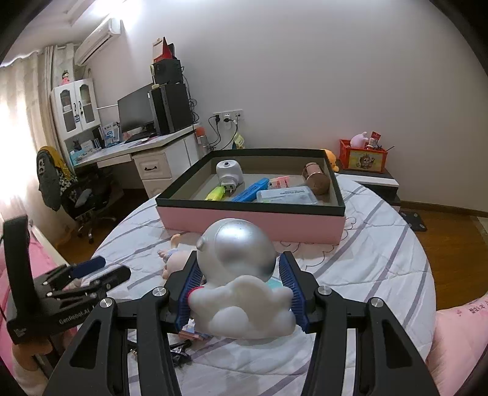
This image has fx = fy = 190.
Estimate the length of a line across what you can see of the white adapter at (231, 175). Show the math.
Real size ≈ 5.1 cm
Endpoints: (219, 180), (242, 172)
Size in pixels = √((242 − 219)² + (180 − 172)²) = 24 px
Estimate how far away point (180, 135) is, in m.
1.201
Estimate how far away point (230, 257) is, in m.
0.090
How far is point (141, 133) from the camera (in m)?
1.483
